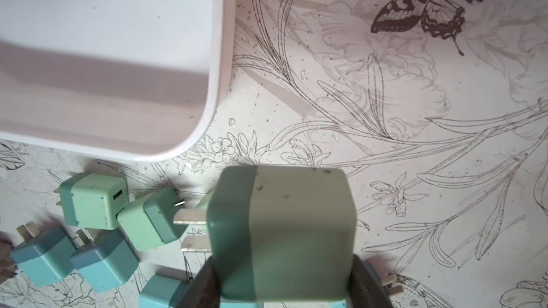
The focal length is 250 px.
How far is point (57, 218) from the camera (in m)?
0.263
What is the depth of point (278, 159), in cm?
21.6
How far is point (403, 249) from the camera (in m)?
0.227
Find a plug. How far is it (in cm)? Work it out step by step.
Position in the image: (41, 256)
Edges: (23, 225), (62, 279)
Size in the image = √((62 - 23)² + (279 - 225)²) = 67 px
Real size ≈ 6.6 cm
Distance from the camera = focal length × real size / size in the image = 250 × 6.6 / 67 = 24.6 cm
